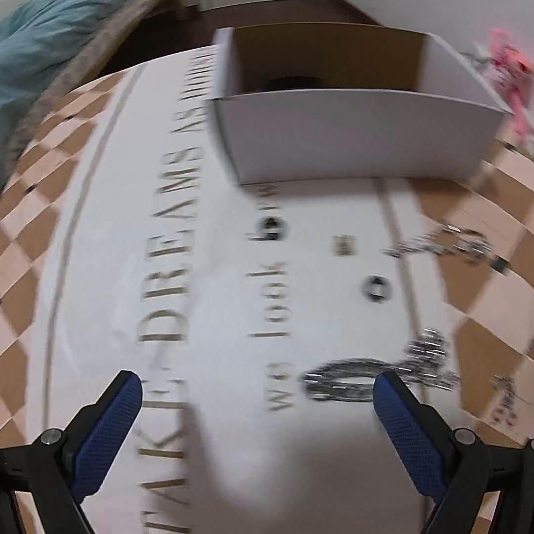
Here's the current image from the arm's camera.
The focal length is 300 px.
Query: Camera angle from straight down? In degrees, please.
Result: 26
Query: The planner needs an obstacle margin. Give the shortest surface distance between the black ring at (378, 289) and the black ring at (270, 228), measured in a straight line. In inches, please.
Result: 2
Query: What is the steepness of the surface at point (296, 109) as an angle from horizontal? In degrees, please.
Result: 88
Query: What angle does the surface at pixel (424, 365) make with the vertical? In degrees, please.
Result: 90
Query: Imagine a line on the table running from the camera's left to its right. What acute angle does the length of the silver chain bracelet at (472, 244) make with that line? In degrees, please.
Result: 3
